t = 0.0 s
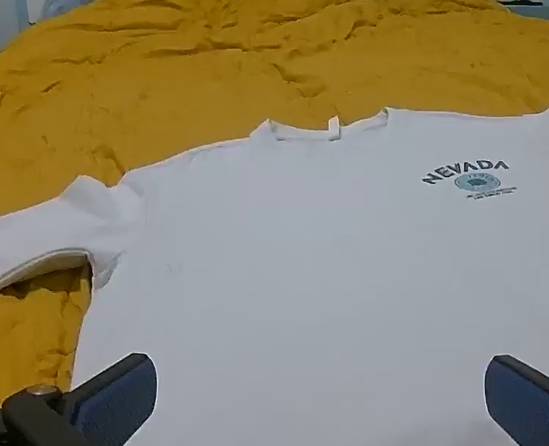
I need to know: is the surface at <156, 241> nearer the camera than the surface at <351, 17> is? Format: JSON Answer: {"answer": true}
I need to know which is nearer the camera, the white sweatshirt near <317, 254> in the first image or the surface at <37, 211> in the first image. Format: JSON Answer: {"answer": "white sweatshirt near <317, 254> in the first image"}
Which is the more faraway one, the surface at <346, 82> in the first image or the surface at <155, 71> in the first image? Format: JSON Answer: {"answer": "surface at <155, 71> in the first image"}
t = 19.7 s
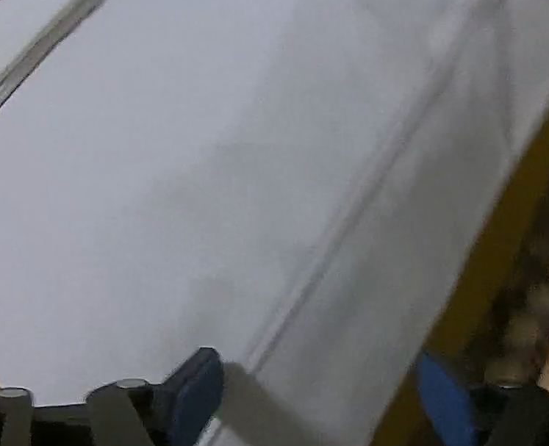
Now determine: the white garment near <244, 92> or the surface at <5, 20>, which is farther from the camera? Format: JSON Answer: {"answer": "surface at <5, 20>"}
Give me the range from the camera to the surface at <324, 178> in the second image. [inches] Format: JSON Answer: {"answer_in": 7.1}
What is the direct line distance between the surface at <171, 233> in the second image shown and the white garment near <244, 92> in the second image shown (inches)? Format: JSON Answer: {"answer_in": 2.5}
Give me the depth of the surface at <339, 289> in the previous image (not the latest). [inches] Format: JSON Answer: {"answer_in": 15.1}
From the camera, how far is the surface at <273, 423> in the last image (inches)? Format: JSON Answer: {"answer_in": 6.0}
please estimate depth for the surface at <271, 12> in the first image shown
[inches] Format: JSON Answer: {"answer_in": 57.7}
